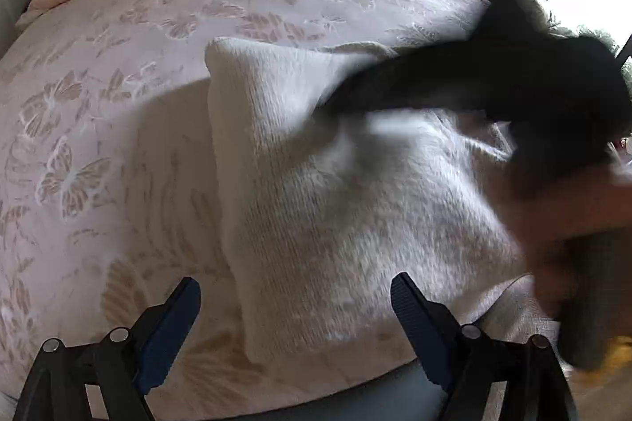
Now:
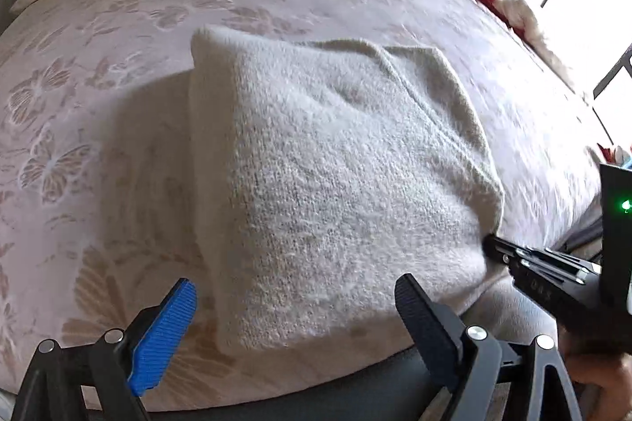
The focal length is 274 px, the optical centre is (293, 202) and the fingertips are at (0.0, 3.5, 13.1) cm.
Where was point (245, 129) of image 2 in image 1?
[263, 139]
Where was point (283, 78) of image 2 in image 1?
[298, 85]
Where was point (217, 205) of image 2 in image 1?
[240, 215]
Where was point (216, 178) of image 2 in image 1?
[238, 188]
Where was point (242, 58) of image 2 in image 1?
[255, 68]
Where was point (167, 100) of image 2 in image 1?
[185, 110]
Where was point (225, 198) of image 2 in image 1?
[247, 208]
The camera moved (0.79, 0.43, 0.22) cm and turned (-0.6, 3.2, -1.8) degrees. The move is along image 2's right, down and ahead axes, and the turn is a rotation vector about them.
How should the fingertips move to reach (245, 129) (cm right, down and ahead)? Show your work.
Same point in image 1: (263, 139)
Lens distortion: too large to triangulate
Estimated depth ≈ 14.9 cm
Right of the camera ≈ -2.7 cm
Down from the camera ≈ -4.1 cm
From the fingertips = (right, down, depth) − fingertips = (-2.7, -4.1, 14.9) − (0.0, 3.5, 13.1) = (-2.7, -7.6, 1.8) cm
Would closing now pinch that exact spot? no
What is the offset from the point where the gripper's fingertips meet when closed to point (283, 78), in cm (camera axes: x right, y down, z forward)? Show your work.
Same point in image 1: (298, 85)
Lens distortion: too large to triangulate
Estimated depth ≈ 17.2 cm
Right of the camera ≈ -0.6 cm
Down from the camera ≈ -8.4 cm
From the fingertips = (right, down, depth) − fingertips = (-0.6, -8.4, 17.2) − (0.0, 3.5, 13.1) = (-0.6, -11.9, 4.1) cm
Would closing now pinch that exact spot? no
